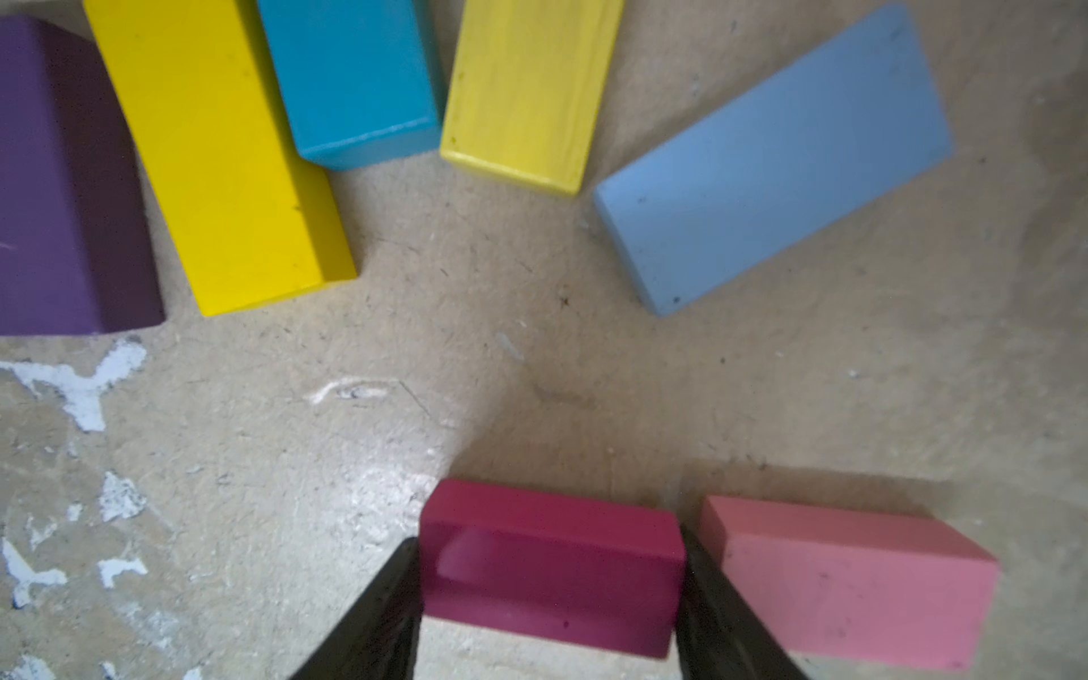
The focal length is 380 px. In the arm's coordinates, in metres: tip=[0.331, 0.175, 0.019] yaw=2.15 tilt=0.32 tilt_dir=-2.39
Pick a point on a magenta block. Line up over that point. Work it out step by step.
Magenta block: at (550, 566)
Going straight down, the gripper lands at: (543, 557)
Offset right in the image: about 0.002 m
Offset up in the image: about 0.005 m (measured in the arm's xy plane; from this camera angle, the point appears below the landing spot)
Image right, in the arm's axes = (cos(yaw), sin(yaw)) = (cos(2.15), sin(2.15)) = (-0.547, 0.837)
Image up, in the arm's axes = (-sin(yaw), cos(yaw)) = (-0.837, -0.547)
Move = offset right * image right + offset up * image up = 0.002 * (-0.547, 0.837) + 0.005 * (-0.837, -0.547) = (-0.005, -0.001) m
New position = tip + move = (0.331, 0.175) + (-0.005, -0.001) = (0.326, 0.174) m
Distance to move = sqrt((-0.005)^2 + (-0.001)^2) = 0.005 m
Lined up before the move (within 0.02 m)? 0.005 < 0.02, so yes
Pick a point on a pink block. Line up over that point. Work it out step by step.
Pink block: at (847, 582)
Going straight down, the gripper lands at: (543, 557)
Offset right in the image: about 0.069 m
Offset up in the image: about 0.001 m
Image right, in the arm's axes = (cos(yaw), sin(yaw)) = (cos(2.15), sin(2.15)) = (-0.547, 0.837)
Image up, in the arm's axes = (-sin(yaw), cos(yaw)) = (-0.837, -0.547)
Move = offset right * image right + offset up * image up = 0.069 * (-0.547, 0.837) + 0.001 * (-0.837, -0.547) = (-0.039, 0.057) m
New position = tip + move = (0.331, 0.175) + (-0.039, 0.057) = (0.292, 0.232) m
Distance to move = sqrt((-0.039)^2 + 0.057^2) = 0.069 m
Lined up before the move (within 0.02 m)? 0.069 >= 0.02, so no
